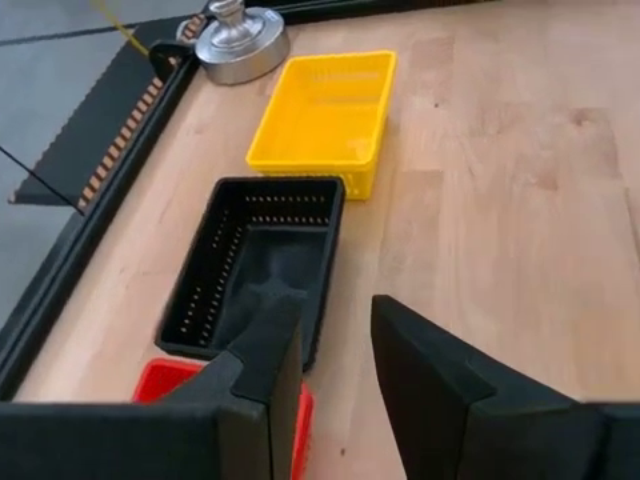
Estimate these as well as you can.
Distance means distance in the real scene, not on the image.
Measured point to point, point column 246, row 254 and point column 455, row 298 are 184 mm apart.
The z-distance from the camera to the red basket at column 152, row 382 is 280 mm.
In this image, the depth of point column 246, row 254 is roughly 394 mm.
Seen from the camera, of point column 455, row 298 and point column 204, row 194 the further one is point column 204, row 194.
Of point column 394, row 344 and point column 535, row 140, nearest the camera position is point column 394, row 344.
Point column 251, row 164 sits 374 mm from the camera.
